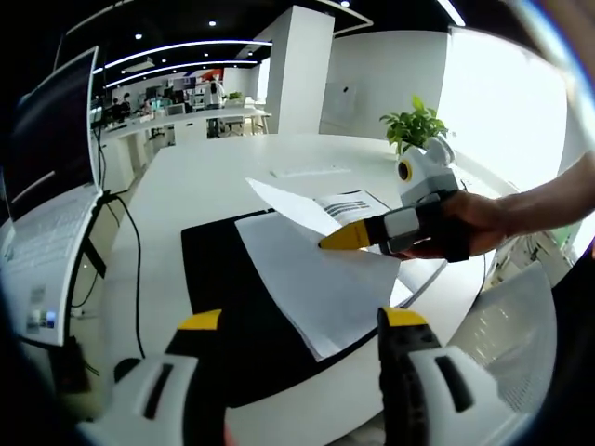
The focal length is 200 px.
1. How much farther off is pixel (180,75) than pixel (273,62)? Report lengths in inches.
75.5
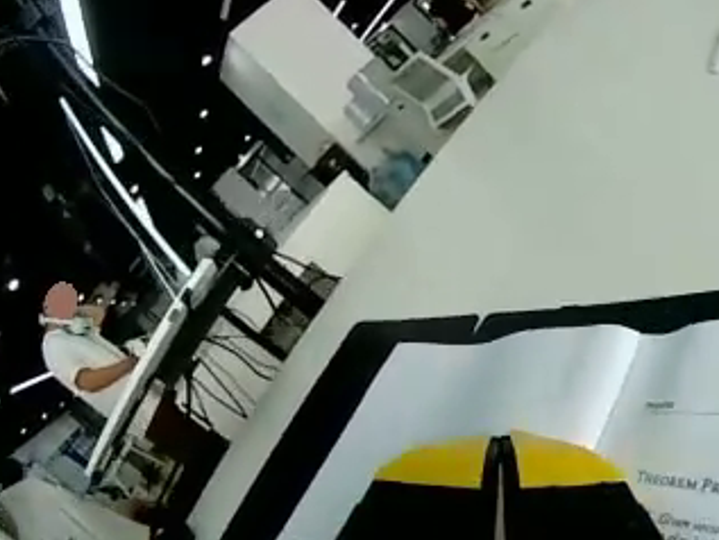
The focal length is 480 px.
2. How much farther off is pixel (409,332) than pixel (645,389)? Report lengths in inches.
7.3
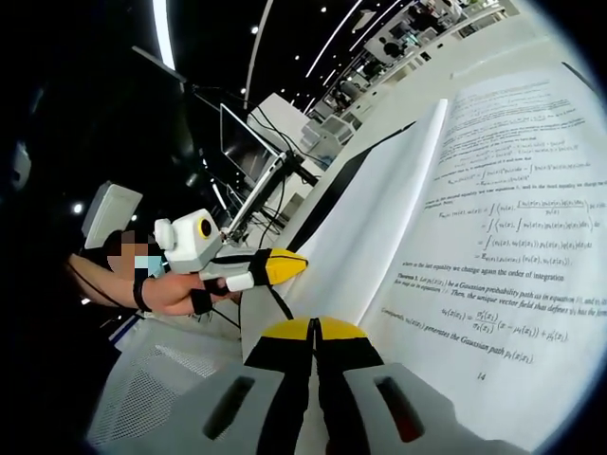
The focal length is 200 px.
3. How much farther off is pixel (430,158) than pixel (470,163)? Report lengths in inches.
1.8
